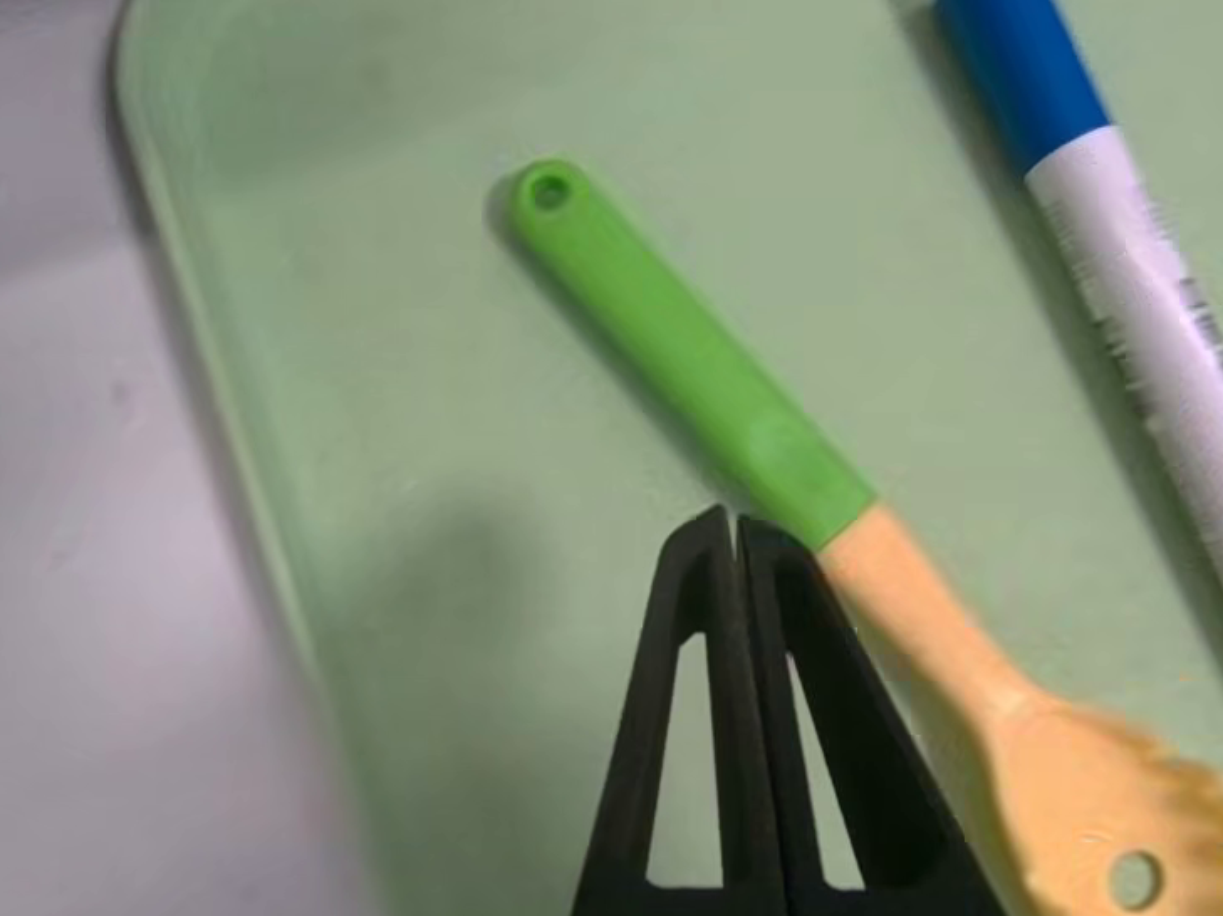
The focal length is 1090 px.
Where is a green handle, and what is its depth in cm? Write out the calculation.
Position in the image: (765, 442)
Edges: (523, 173), (842, 527)
Size in pixels = sqrt((842 - 523)**2 + (527 - 173)**2) = 477 px
Actual size ~ 7.9 cm
Distance = focal length * actual size / size in pixels = 1090 * 7.9 / 477 = 18.1 cm
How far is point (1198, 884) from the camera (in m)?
0.178
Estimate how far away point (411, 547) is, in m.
0.179
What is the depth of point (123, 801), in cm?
17.3
